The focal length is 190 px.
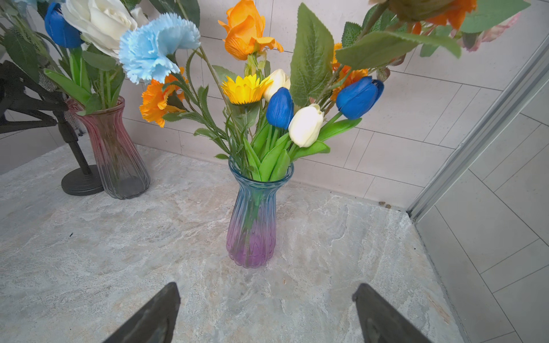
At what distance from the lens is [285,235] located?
468 millimetres

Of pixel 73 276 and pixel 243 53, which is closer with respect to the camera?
pixel 243 53

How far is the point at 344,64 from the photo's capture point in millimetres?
183

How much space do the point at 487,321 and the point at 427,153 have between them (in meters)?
0.343

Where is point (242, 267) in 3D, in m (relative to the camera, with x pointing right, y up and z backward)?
(-0.050, -0.169, -0.400)

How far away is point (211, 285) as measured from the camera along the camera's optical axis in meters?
0.366

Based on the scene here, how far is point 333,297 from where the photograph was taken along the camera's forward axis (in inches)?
14.74

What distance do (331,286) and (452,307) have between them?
297mm

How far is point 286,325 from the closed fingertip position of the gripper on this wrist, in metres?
0.302

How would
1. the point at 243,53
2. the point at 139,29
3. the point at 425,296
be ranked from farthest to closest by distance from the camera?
the point at 425,296, the point at 243,53, the point at 139,29

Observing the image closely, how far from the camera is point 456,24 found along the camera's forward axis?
0.133 meters

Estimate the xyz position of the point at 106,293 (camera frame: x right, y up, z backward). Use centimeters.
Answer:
(-28.2, -18.6, -33.7)

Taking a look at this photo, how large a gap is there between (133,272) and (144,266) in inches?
0.73

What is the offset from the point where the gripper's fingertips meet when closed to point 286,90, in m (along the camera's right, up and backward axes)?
(0.022, 0.145, -0.124)

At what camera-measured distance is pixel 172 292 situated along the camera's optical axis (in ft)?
0.278

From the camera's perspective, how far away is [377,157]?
0.539 m

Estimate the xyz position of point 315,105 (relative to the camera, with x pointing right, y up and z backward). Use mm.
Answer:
(51, 73, -204)

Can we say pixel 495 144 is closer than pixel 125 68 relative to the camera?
No

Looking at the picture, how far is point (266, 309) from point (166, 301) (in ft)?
1.048

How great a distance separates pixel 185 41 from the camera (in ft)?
0.585

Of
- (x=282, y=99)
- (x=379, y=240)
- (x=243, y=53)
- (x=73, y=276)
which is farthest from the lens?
(x=379, y=240)

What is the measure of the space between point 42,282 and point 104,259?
0.089 meters

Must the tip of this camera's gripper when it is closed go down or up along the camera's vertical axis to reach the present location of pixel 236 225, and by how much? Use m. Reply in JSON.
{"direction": "down", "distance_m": 0.027}

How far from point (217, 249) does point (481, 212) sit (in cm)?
58.2

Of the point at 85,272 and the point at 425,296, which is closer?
the point at 85,272

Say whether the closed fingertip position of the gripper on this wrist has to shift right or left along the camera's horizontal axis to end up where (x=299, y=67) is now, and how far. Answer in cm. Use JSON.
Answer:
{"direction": "right", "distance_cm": 3.1}

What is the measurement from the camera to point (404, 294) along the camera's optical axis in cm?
39.4
